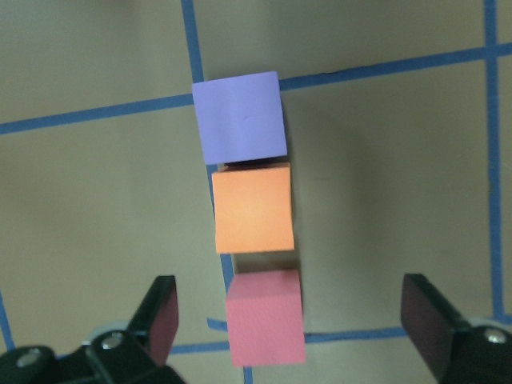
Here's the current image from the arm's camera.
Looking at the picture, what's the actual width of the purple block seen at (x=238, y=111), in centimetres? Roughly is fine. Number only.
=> 6
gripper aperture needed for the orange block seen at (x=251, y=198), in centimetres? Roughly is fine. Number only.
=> 6
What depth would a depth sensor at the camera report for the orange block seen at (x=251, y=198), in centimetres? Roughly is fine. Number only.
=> 28
